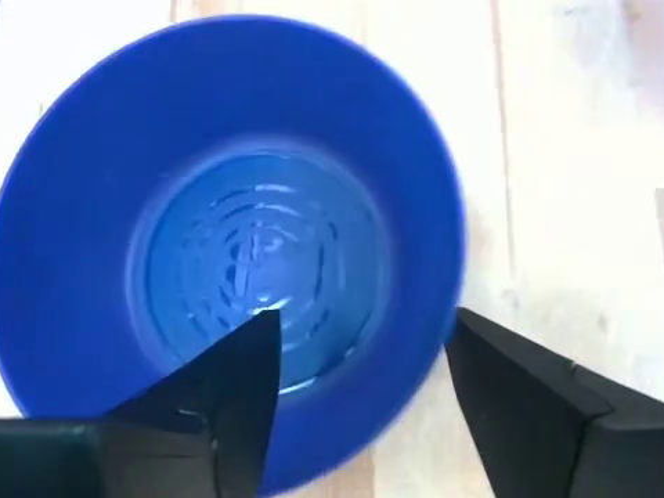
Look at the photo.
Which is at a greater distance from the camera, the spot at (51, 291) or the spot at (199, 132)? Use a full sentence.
For the spot at (51, 291) versus the spot at (199, 132), the deeper object is the spot at (199, 132).
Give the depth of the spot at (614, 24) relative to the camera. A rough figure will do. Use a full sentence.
The distance from the camera to the spot at (614, 24) comes out to 15 centimeters.
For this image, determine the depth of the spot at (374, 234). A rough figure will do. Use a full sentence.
The z-distance from the camera to the spot at (374, 234) is 14 centimeters.
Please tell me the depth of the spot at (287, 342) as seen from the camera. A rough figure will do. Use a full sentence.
From where the picture was taken, the spot at (287, 342) is about 14 centimeters away.
